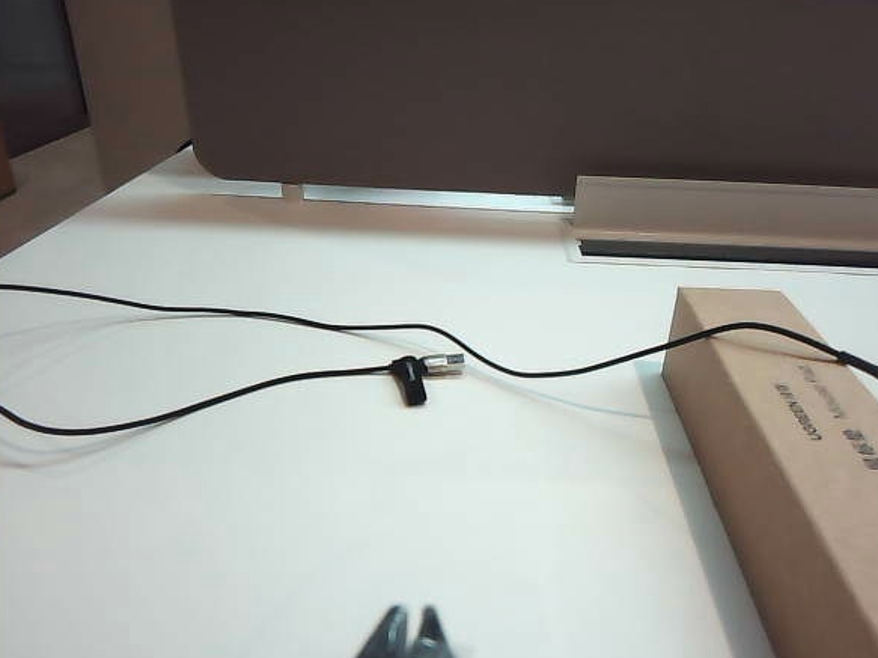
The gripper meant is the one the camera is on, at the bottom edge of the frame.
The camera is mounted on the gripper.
From the tips of the fingers, how far is it to the cardboard box at (833, 505) (inches)?
Around 8.6 inches, I'd say.
